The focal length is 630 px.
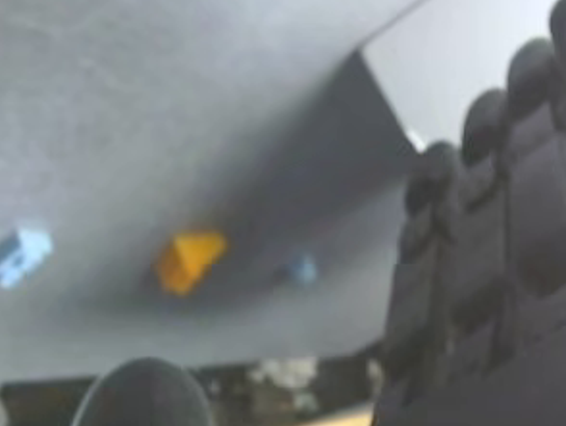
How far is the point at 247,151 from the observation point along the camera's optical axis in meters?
0.339

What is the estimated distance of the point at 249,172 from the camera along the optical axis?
359 mm

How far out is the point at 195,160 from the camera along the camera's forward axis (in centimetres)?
33.0

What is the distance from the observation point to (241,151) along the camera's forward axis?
1.108ft

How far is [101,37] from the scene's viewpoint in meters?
0.242

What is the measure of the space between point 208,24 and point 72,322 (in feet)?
0.830

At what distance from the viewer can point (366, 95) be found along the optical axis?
0.334 metres

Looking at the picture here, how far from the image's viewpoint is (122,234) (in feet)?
1.203

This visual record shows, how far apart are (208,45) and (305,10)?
4.0cm

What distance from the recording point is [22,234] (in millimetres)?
326

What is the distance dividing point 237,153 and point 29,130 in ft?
0.318

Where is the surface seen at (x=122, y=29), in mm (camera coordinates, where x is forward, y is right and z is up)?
(242, -53, 62)

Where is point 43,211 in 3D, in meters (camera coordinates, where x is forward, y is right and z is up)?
(0.320, -0.104, 0.000)

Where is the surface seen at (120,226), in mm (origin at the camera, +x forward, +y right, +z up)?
(360, -82, -8)

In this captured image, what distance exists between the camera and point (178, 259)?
397mm
